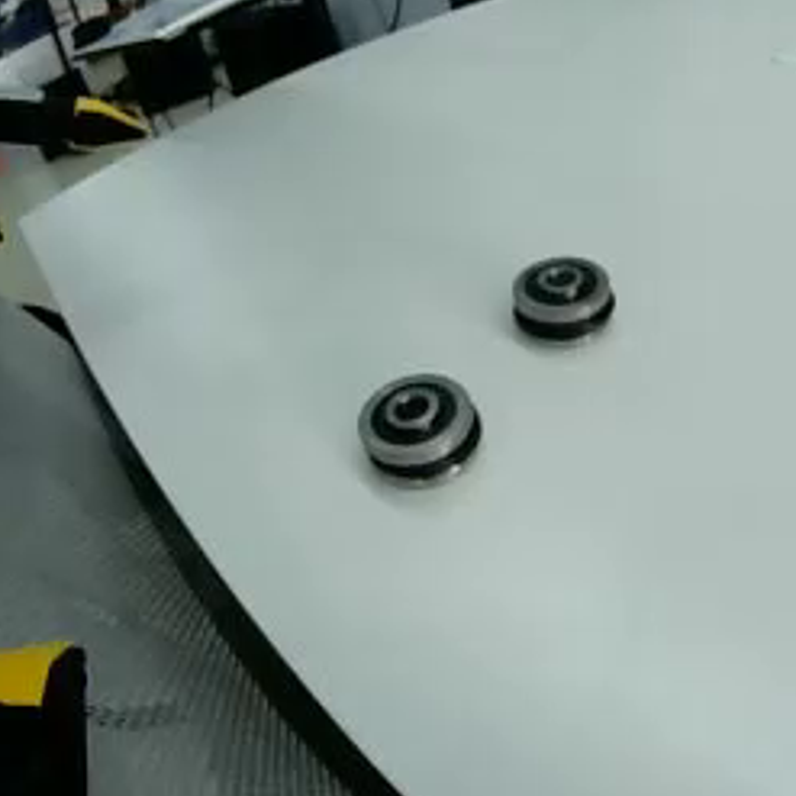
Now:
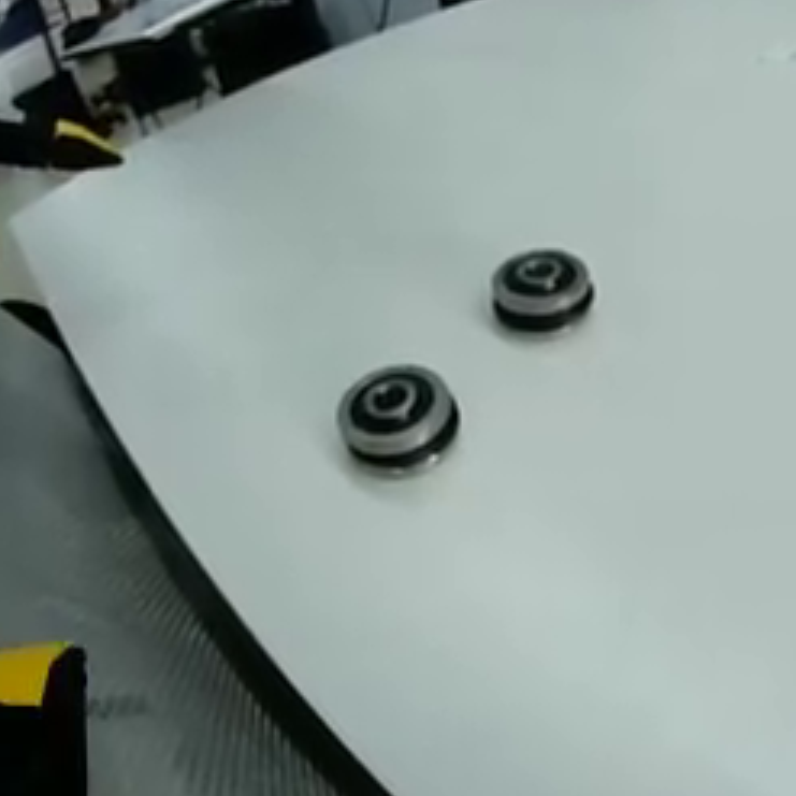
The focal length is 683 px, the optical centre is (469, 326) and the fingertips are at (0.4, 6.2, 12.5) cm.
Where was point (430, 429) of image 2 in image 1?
[453, 439]
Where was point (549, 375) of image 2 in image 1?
[570, 383]
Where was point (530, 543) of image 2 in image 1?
[552, 556]
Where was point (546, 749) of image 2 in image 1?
[567, 760]
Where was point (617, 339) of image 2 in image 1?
[636, 346]
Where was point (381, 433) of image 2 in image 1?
[403, 443]
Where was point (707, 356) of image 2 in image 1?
[727, 366]
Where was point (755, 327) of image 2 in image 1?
[774, 337]
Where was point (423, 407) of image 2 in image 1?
[445, 417]
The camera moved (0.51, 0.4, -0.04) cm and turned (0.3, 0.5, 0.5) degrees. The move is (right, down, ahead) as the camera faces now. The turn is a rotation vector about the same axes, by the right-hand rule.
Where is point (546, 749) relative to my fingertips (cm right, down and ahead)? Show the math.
Match in image 1: (567, 760)
Lens distortion: too large to triangulate
Estimated depth ≈ 15.6 cm
Right of the camera ≈ 2.0 cm
Down from the camera ≈ 11.3 cm
From the fingertips = (right, down, depth) - fingertips = (2.0, 11.3, 15.6) - (0.4, 6.2, 12.5) = (1.6, 5.1, 3.1) cm
Between the fingers? no
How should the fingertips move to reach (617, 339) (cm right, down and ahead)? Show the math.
Match in image 1: (636, 346)
Lens distortion: small
With the camera's turn undone = (636, 346) rotated by (-0.3, -0.5, -0.5) degrees = (630, 348)
Shift in x = 630 - 617 = 13 px
Pixels from centre = 630 - 469 = 161 px
Depth = (focal length × move right - pixels from centre × move ahead) / shift = (683 × 0.51 - 161 × (-0.04)) / 13 = (348.33 - (-6.44)) / 13 = 354.77 / 13 = 27.3 cm
Right of the camera = (x - centre x) × depth / focal length = (617 - 469) × 27.3 / 683 = 5.9 cm
Down from the camera = (y - centre y) × depth / focal length = (339 - 326) × 27.3 / 683 = 0.5 cm
From the fingertips = (right, down, depth) - fingertips = (5.9, 0.5, 27.3) - (0.4, 6.2, 12.5) = (5.5, -5.7, 14.8) cm
Between the fingers? no
